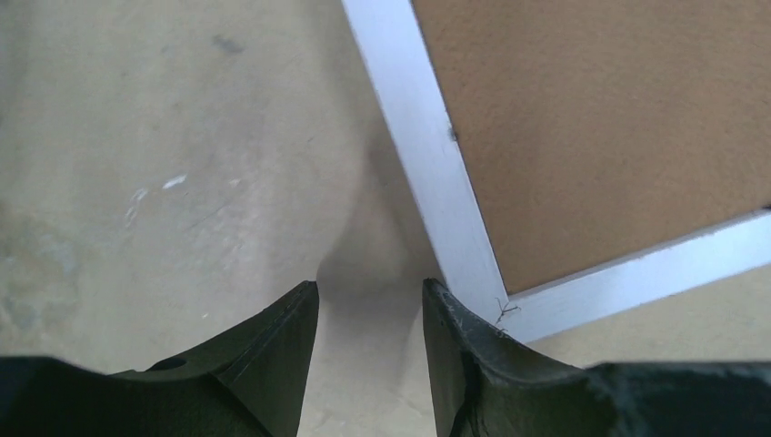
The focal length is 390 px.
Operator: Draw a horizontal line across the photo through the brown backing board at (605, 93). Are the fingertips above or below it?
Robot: Below.
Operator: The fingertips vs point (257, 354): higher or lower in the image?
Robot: Higher.
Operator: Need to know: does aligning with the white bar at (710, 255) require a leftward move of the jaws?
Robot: No.
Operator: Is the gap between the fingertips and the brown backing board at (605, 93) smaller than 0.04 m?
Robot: No.
